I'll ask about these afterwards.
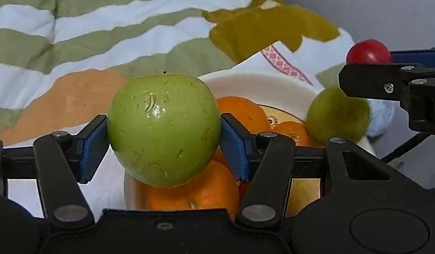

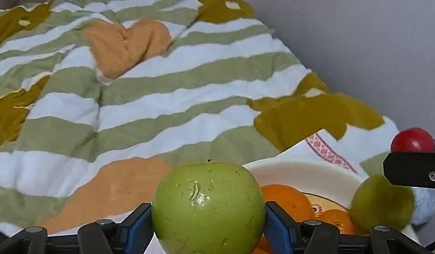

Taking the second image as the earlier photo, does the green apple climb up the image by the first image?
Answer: yes
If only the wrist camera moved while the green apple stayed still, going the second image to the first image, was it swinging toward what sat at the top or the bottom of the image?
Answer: the bottom
